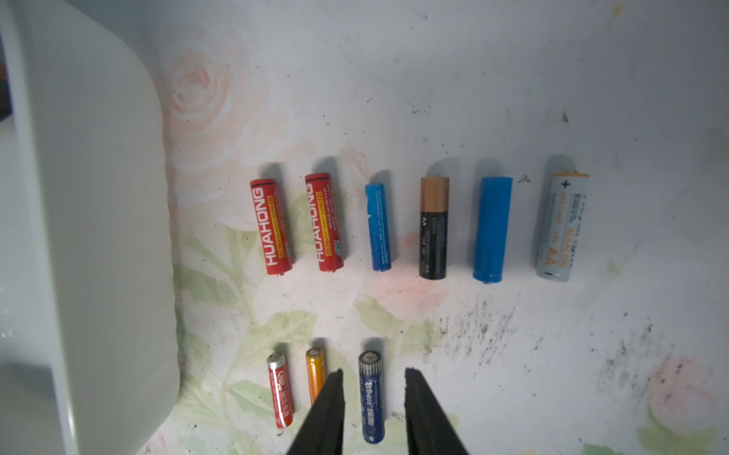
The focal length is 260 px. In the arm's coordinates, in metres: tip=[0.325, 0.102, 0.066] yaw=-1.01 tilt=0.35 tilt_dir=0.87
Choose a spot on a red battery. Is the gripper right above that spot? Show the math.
Red battery: at (322, 212)
Spot straight below the gripper: (377, 313)
Gap right in the image ≈ -0.028 m
Gap up in the image ≈ 0.055 m
Image right, in the arm's axes = (cos(yaw), sin(yaw)) = (cos(-1.01), sin(-1.01)) = (0.532, -0.847)
Image up, in the arm's axes = (-sin(yaw), cos(yaw)) = (0.847, 0.532)
Move = gap right × image right + gap up × image up = -0.028 × (0.532, -0.847) + 0.055 × (0.847, 0.532) = (0.032, 0.053) m
New position = tip + move = (0.325, 0.102) + (0.032, 0.053) = (0.357, 0.155) m
Length of the move = √(0.032² + 0.053²) = 0.062 m
Lined up (within 0.02 m)? 0.062 ≥ 0.02, so no
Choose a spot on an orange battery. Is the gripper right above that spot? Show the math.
Orange battery: at (315, 354)
Spot straight below the gripper: (377, 313)
Gap right in the image ≈ -0.036 m
Gap up in the image ≈ -0.022 m
Image right, in the arm's axes = (cos(yaw), sin(yaw)) = (cos(-1.01), sin(-1.01)) = (0.532, -0.847)
Image up, in the arm's axes = (-sin(yaw), cos(yaw)) = (0.847, 0.532)
Move = gap right × image right + gap up × image up = -0.036 × (0.532, -0.847) + (-0.022) × (0.847, 0.532) = (-0.038, 0.019) m
New position = tip + move = (0.325, 0.102) + (-0.038, 0.019) = (0.287, 0.121) m
Length of the move = √((-0.038)² + 0.019²) = 0.042 m
Lined up (within 0.02 m)? 0.042 ≥ 0.02, so no
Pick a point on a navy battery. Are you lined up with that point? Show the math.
Navy battery: at (370, 361)
Spot straight below the gripper: (377, 313)
Gap right in the image ≈ -0.003 m
Gap up in the image ≈ -0.024 m
Image right, in the arm's axes = (cos(yaw), sin(yaw)) = (cos(-1.01), sin(-1.01)) = (0.532, -0.847)
Image up, in the arm's axes = (-sin(yaw), cos(yaw)) = (0.847, 0.532)
Move = gap right × image right + gap up × image up = -0.003 × (0.532, -0.847) + (-0.024) × (0.847, 0.532) = (-0.022, -0.010) m
New position = tip + move = (0.325, 0.102) + (-0.022, -0.010) = (0.303, 0.092) m
Length of the move = √((-0.022)² + (-0.010)²) = 0.024 m
Lined up (within 0.02 m)? 0.024 ≥ 0.02, so no
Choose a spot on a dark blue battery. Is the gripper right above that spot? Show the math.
Dark blue battery: at (494, 185)
Spot straight below the gripper: (377, 313)
Gap right in the image ≈ 0.056 m
Gap up in the image ≈ 0.068 m
Image right, in the arm's axes = (cos(yaw), sin(yaw)) = (cos(-1.01), sin(-1.01)) = (0.532, -0.847)
Image up, in the arm's axes = (-sin(yaw), cos(yaw)) = (0.847, 0.532)
Move = gap right × image right + gap up × image up = 0.056 × (0.532, -0.847) + 0.068 × (0.847, 0.532) = (0.087, -0.011) m
New position = tip + move = (0.325, 0.102) + (0.087, -0.011) = (0.412, 0.091) m
Length of the move = √(0.087² + (-0.011)²) = 0.088 m
Lined up (within 0.02 m)? 0.088 ≥ 0.02, so no
